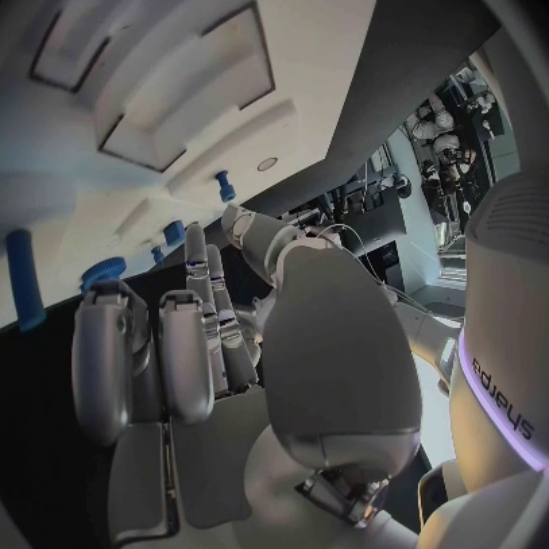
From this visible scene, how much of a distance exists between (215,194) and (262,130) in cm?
8.7

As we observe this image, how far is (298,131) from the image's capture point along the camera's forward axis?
138mm

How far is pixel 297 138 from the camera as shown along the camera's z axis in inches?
5.89

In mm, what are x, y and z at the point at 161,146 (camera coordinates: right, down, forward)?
(-50, -48, 65)

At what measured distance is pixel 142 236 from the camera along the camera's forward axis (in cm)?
16.7

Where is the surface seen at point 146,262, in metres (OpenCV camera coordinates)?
(-0.226, -0.020, 0.273)

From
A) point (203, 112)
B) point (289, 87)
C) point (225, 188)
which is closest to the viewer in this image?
point (203, 112)

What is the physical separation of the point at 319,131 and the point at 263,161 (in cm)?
6.3

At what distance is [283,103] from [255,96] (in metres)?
0.050

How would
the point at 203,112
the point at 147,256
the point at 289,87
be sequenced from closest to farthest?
the point at 203,112 → the point at 289,87 → the point at 147,256

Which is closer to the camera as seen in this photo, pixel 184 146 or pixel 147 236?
pixel 184 146

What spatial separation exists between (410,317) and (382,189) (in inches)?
49.76

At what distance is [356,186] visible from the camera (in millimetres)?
1275

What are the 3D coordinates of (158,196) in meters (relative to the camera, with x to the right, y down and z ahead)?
(-0.095, -0.053, 0.127)

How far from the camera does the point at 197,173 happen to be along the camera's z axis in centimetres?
12.3

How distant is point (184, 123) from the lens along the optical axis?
6.2 centimetres

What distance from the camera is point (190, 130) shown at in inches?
2.65

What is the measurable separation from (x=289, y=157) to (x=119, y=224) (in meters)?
0.179

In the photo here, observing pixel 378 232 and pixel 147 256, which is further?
pixel 378 232

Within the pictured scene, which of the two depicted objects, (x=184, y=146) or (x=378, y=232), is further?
(x=378, y=232)

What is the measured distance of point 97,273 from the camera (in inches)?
5.95

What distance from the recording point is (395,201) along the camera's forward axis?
129.0 cm

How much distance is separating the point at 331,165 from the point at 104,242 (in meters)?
0.371
